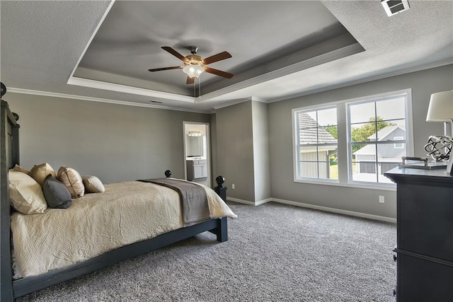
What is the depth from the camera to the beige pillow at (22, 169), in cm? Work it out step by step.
Opposite edges: (14, 166), (29, 173)
Physical span across the view ≈ 17.4 cm
Span in the image = sqrt((29 - 14)^2 + (173 - 166)^2) = 17 px
Focal length ≈ 220 px
Distance from the camera = focal length * physical span / span in the image = 220 * 17.4 / 17 = 225.2 cm
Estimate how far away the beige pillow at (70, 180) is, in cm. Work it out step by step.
Opposite edges: (60, 166), (83, 195)
Physical span across the view ≈ 39.4 cm
Span in the image = sqrt((83 - 60)^2 + (195 - 166)^2) = 37 px
Distance from the camera = focal length * physical span / span in the image = 220 * 39.4 / 37 = 234.3 cm
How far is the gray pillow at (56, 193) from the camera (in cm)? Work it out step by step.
Opposite edges: (50, 174), (50, 208)
Physical span across the view ≈ 30.6 cm
Span in the image = 208 - 174 = 34 px
Distance from the camera = focal length * physical span / span in the image = 220 * 30.6 / 34 = 198.0 cm
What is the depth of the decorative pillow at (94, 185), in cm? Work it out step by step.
Opposite edges: (83, 184), (103, 184)
Physical span across the view ≈ 23.8 cm
Span in the image = 103 - 83 = 20 px
Distance from the camera = focal length * physical span / span in the image = 220 * 23.8 / 20 = 261.8 cm
